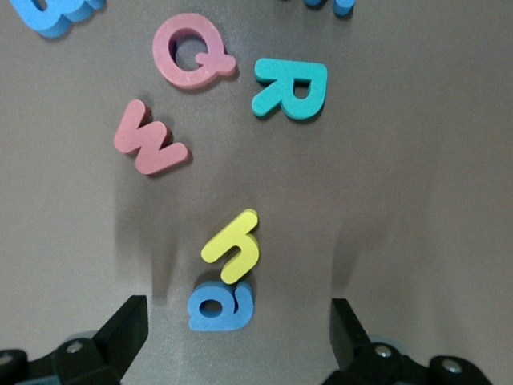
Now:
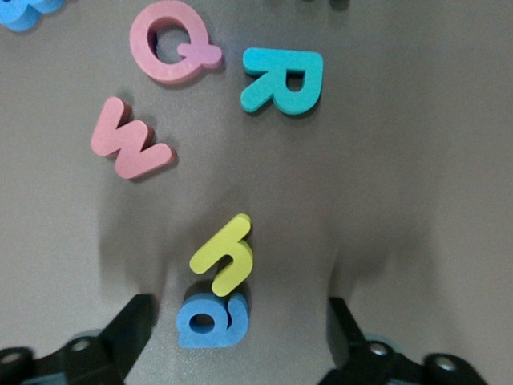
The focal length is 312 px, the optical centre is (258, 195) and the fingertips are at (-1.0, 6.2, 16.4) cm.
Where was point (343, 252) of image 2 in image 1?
[342, 246]
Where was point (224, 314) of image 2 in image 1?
[232, 300]
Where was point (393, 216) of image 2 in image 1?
[389, 214]
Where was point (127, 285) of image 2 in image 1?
[142, 273]
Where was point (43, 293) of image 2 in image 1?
[65, 278]
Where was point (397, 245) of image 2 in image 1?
[392, 241]
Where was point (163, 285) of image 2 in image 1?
[176, 273]
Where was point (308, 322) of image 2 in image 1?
[308, 309]
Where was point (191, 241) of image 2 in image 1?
[202, 233]
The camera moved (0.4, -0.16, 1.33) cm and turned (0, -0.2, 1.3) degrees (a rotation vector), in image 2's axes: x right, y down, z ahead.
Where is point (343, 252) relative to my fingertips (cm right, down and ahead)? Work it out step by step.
Same point in image 1: (342, 246)
Lens distortion: small
Corrected for the turn = (342, 246) rotated by (0, 0.2, -1.3) degrees = (344, 244)
Disparity in y = 244 - 252 = -8 px, too small to triangulate
Depth by eye ≈ 14.6 cm
Right of the camera = (x - centre x) × depth / focal length = (343 - 258) × 14.6 / 312 = 4.0 cm
Down from the camera = (y - centre y) × depth / focal length = (252 - 195) × 14.6 / 312 = 2.7 cm
From the fingertips = (right, down, depth) - fingertips = (4.0, 2.7, 14.6) - (-1.0, 6.2, 16.4) = (5.0, -3.5, -1.8) cm
Between the fingers? no
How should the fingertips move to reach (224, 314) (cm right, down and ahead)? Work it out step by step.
Same point in image 1: (232, 300)
Lens distortion: small
Corrected for the turn = (232, 300) rotated by (0, 0.2, -1.3) degrees = (235, 301)
Disparity in y = 301 - 314 = -13 px
Pixels from centre = 301 - 195 = 106 px
Depth = (focal length × move down - pixels from centre × move ahead) / disparity = (312 × (-0.16) - 106 × 1.33) / (-13) = (-49.92 - 140.98) / (-13) = -190.9 / (-13) = 14.7 cm
Right of the camera = (x - centre x) × depth / focal length = (224 - 258) × 14.7 / 312 = -1.6 cm
Down from the camera = (y - centre y) × depth / focal length = (314 - 195) × 14.7 / 312 = 5.6 cm
From the fingertips = (right, down, depth) - fingertips = (-1.6, 5.6, 14.7) - (-1.0, 6.2, 16.4) = (-0.6, -0.6, -1.7) cm
Between the fingers? yes
